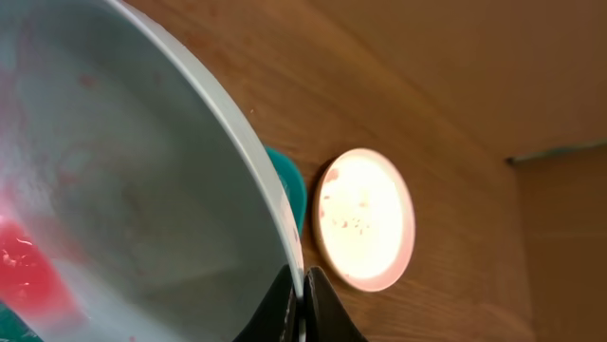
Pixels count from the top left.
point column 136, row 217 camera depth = 129 mm
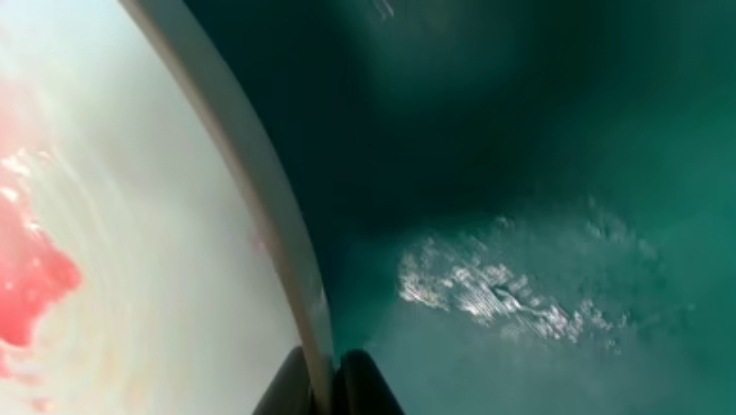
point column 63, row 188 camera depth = 116 mm
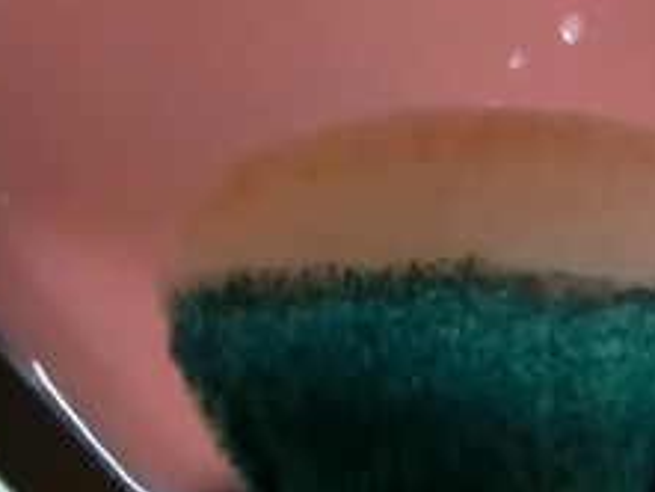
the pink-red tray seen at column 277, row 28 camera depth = 246 mm
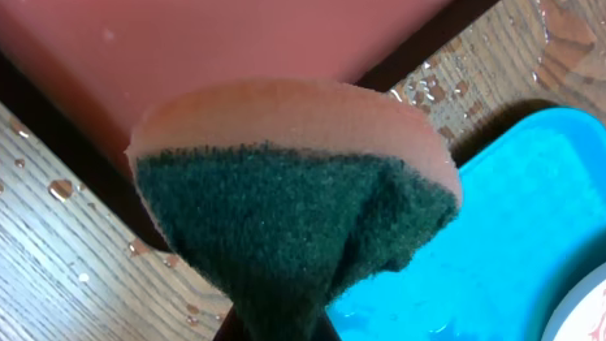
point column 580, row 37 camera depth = 281 mm
